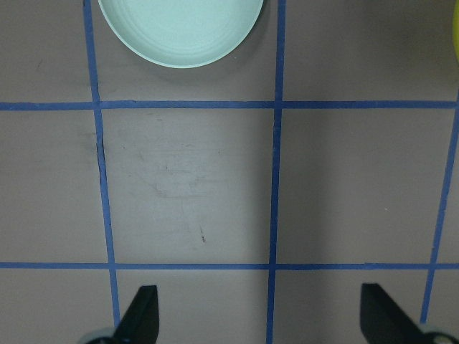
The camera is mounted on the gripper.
Query: Relative to the gripper, how far over to the left or right is the green plate at (177, 34), in mm? Count left as positive.
Result: 80
Query: Estimate how much forward motion is left before the fingertips draw level with the green plate at (177, 34). Use mm.
Result: 277
